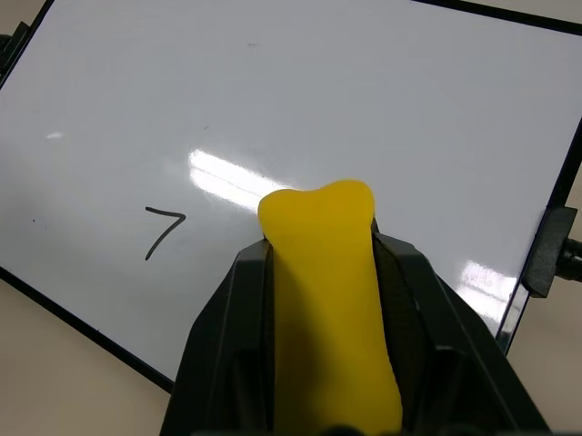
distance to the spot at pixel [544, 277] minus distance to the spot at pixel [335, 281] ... 25 mm
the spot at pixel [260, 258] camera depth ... 83 mm
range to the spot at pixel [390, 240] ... 93 mm
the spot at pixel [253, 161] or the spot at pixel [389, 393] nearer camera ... the spot at pixel [389, 393]
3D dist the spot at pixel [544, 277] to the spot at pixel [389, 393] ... 72 mm
